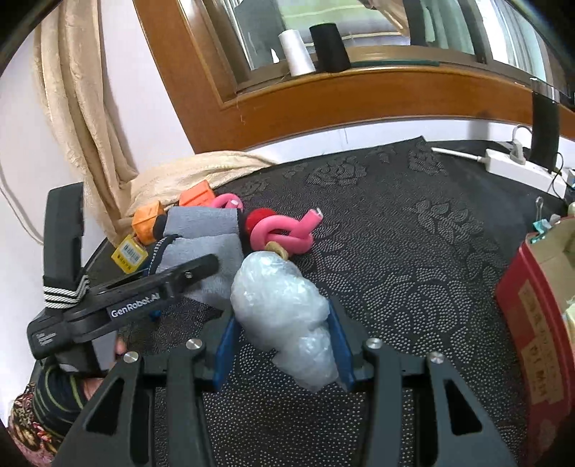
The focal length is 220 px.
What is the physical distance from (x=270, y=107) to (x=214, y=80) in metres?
0.14

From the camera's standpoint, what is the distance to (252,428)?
0.11m

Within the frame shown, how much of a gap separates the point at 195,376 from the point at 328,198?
0.875 feet

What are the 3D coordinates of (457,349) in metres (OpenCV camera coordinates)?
(0.123, 0.073, 0.105)

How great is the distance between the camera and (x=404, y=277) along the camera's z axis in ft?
0.55

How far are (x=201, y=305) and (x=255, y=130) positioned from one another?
0.36m

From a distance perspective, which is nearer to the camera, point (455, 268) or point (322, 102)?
point (455, 268)

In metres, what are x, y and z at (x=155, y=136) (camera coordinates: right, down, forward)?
(-0.314, -0.271, 0.432)

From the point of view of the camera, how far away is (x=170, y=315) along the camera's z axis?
0.22m

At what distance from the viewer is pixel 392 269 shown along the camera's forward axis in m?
0.18

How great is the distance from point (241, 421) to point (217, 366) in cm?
9.6

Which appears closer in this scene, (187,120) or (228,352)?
(228,352)

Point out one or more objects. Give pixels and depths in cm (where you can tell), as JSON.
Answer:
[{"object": "crumpled clear plastic bag", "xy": [284, 309]}, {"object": "cream curtain", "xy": [83, 108]}, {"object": "red cardboard box", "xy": [536, 323]}, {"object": "dark patterned tabletop", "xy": [403, 230], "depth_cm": 20.6}, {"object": "knotted pink foam tube", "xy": [282, 232], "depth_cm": 22.8}]

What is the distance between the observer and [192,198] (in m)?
0.30

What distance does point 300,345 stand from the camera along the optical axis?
0.09m

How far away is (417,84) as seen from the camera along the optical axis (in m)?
0.28

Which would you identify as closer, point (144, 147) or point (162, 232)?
point (162, 232)

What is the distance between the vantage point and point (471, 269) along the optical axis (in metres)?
0.14
